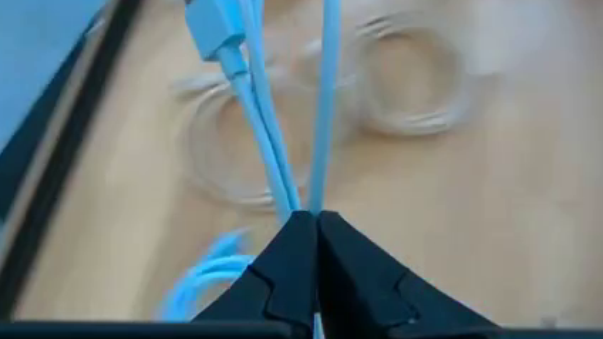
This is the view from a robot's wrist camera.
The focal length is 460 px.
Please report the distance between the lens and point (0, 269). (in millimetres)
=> 372 millimetres
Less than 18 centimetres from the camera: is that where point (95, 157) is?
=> No
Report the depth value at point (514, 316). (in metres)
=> 0.431 metres
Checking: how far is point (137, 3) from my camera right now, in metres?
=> 0.469 metres
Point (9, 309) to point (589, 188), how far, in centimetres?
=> 55.1 centimetres
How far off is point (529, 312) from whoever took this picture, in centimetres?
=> 43.3 centimetres
